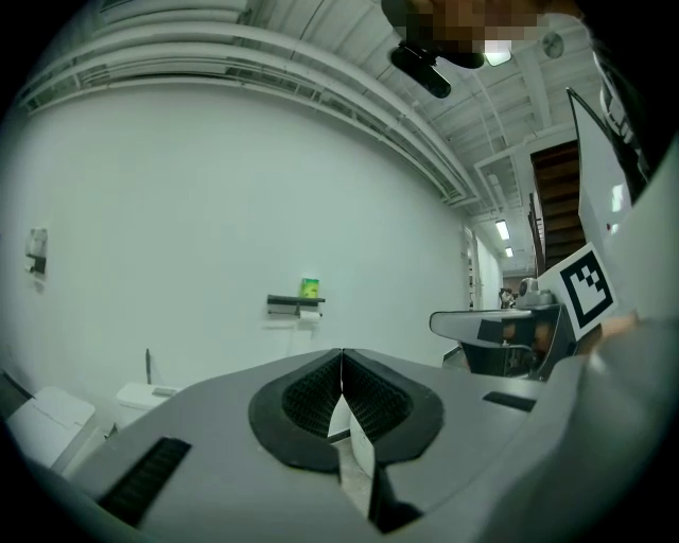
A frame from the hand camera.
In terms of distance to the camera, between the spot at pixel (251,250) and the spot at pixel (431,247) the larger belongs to the spot at pixel (431,247).
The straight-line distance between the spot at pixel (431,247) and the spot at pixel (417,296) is 2.1 ft.
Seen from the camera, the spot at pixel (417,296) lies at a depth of 4.7 ft.
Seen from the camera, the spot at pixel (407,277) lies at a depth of 4.5 ft.
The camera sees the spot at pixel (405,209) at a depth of 4.8 ft.
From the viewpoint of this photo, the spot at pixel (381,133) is 4.2 ft away.
